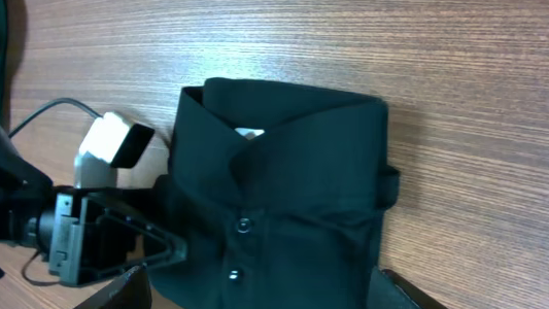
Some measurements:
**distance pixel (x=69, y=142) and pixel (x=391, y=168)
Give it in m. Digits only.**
0.383

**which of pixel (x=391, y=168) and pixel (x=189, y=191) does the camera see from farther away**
pixel (x=189, y=191)

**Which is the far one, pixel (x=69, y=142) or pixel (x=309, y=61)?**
pixel (x=69, y=142)

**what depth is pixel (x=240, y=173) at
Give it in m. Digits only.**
0.262

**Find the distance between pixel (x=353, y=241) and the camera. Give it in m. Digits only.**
0.239

